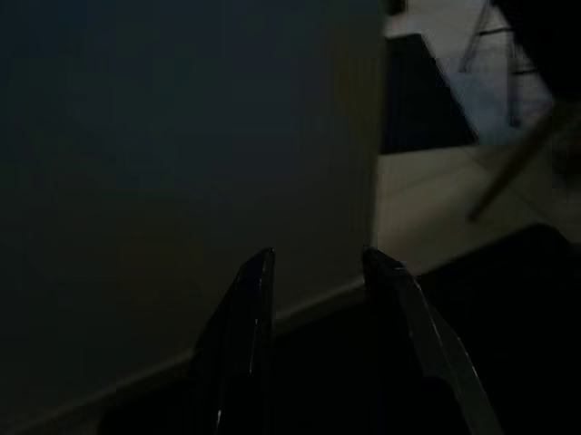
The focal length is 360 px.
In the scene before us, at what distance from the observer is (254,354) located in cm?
7.2

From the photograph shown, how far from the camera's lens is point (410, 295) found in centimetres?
8.3

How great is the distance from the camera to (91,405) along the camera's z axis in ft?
2.681

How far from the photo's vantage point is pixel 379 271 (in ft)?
0.308

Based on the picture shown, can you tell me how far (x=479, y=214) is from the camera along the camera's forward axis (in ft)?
3.397

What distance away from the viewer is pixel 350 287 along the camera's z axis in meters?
0.878

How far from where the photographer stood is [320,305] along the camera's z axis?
0.880 m

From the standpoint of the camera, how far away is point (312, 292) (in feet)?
2.683
